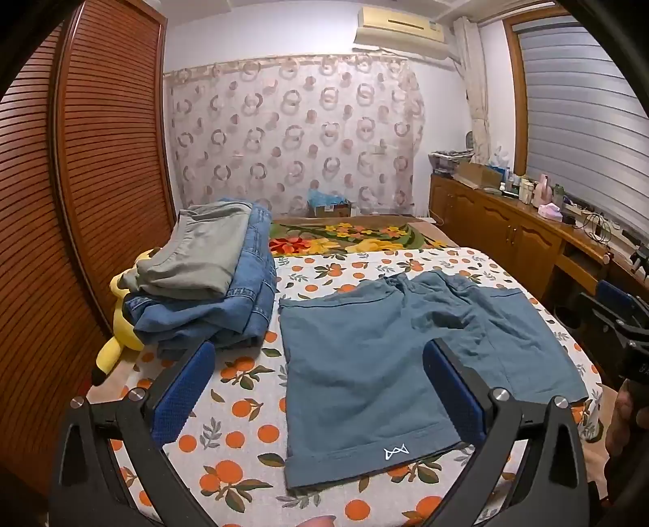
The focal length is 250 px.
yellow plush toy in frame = Yes.
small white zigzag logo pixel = column 395, row 450
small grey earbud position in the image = Small grey earbud not found.
